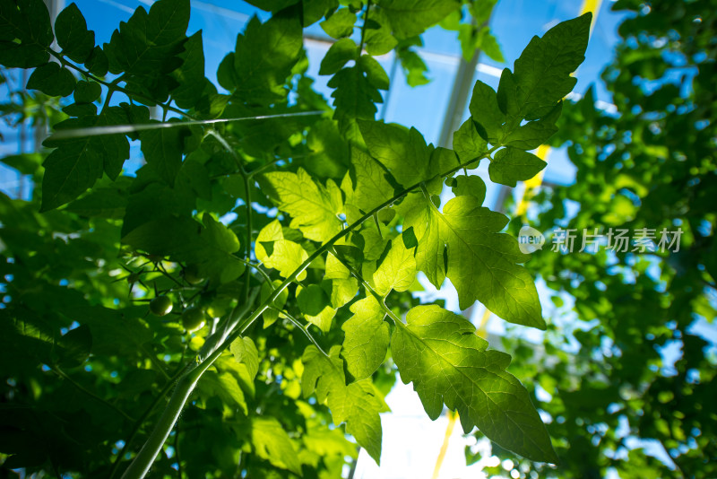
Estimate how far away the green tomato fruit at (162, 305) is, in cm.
49.8
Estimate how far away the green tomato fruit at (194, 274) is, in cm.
46.7
